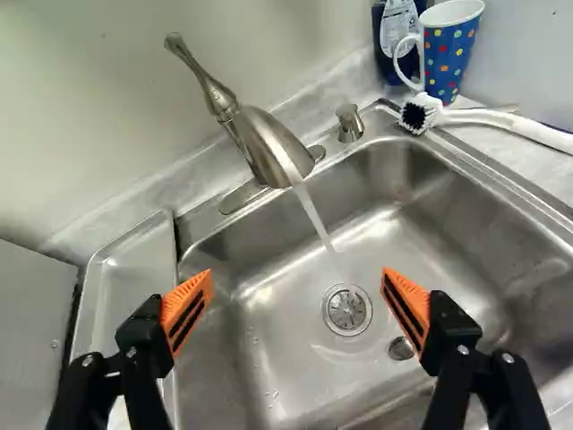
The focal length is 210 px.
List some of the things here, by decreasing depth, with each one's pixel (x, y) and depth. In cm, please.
- metal sink drain: [347, 312]; 48.8 cm
- metal tray: [140, 263]; 46.8 cm
- stainless steel sink: [431, 208]; 44.2 cm
- blue soap bottle: [392, 20]; 36.1 cm
- white dish brush: [423, 112]; 35.8 cm
- blue polka dot mug: [446, 38]; 31.3 cm
- metal faucet: [274, 155]; 20.0 cm

